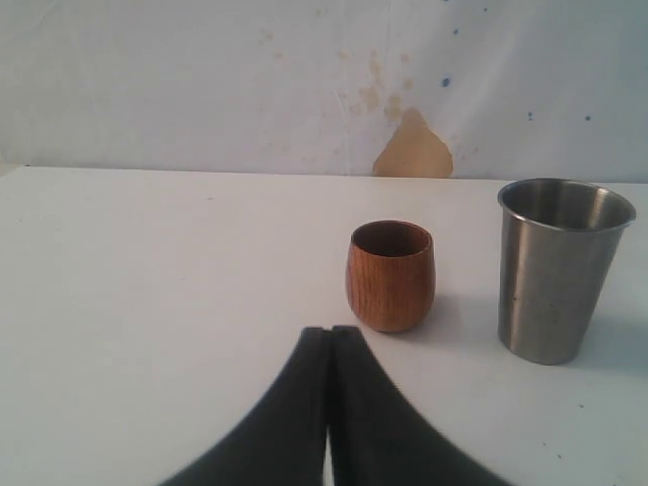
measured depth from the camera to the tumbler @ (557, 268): 34.6 cm
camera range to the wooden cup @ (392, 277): 39.7 cm
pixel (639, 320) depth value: 43.8 cm
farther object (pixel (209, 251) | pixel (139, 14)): Pixel (139, 14)
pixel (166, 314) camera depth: 45.0 cm
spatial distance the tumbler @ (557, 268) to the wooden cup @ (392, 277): 11.7 cm
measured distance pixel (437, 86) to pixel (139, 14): 39.0 cm
